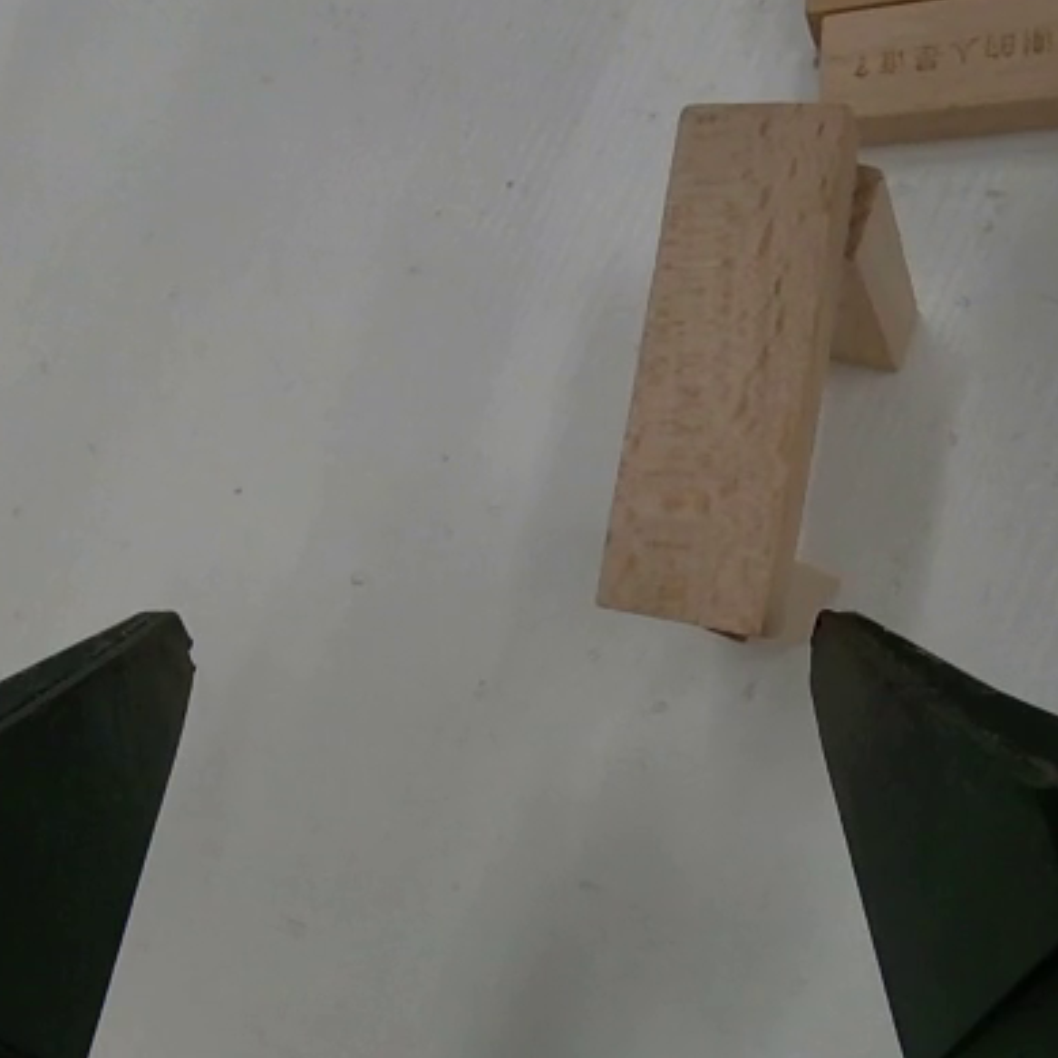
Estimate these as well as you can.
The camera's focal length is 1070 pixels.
Question: Any idea how wide the light tan wood block @ (757, 208) is? Tell me briefly.
Answer: Best guess: 2.6 centimetres.

Question: I'm curious how long the light tan wood block @ (757, 208) is. Tell me briefly.
Answer: Somewhere around 7.3 centimetres.

Question: what is distance of the light tan wood block @ (757, 208) to the camera
Tell me briefly.
Answer: Somewhere near 14.9 centimetres.

